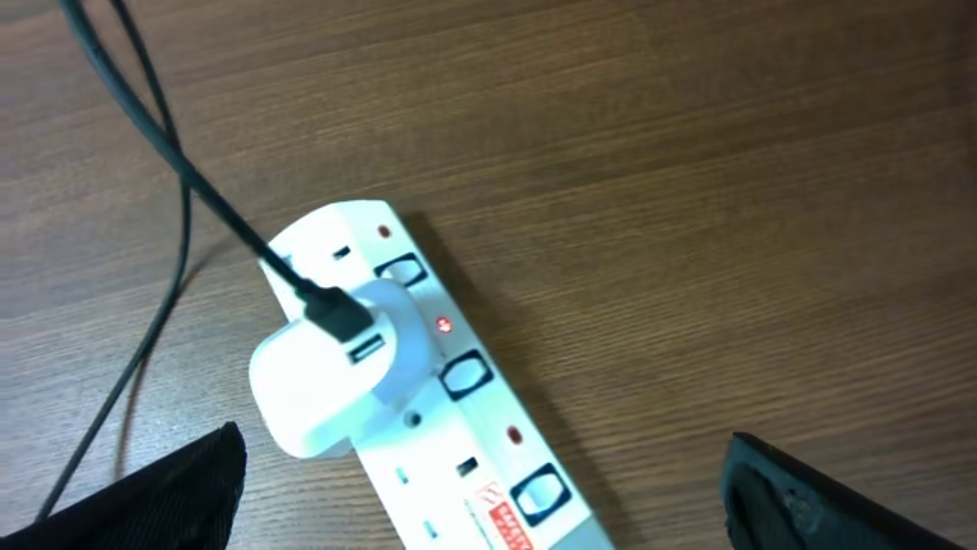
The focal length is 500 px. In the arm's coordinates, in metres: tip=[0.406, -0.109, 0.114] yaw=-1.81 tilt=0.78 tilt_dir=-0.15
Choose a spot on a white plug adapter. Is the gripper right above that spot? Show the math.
White plug adapter: at (333, 388)
Where the gripper would land: (509, 455)
Error right in the picture ≈ -0.060 m
Error up in the picture ≈ 0.021 m
Picture right, in the arm's axes = (cos(yaw), sin(yaw)) = (cos(-1.81), sin(-1.81)) = (-0.237, -0.972)
Picture up, in the arm's axes = (-sin(yaw), cos(yaw)) = (0.972, -0.237)
Move = error right * picture right + error up * picture up = -0.060 * (-0.237, -0.972) + 0.021 * (0.972, -0.237) = (0.035, 0.053) m
Target = tip + move = (0.406, -0.109) + (0.035, 0.053) = (0.441, -0.056) m
Length of the move = sqrt(0.035^2 + 0.053^2) = 0.064 m
Lined up (within 0.02 m)? 0.064 >= 0.02, so no
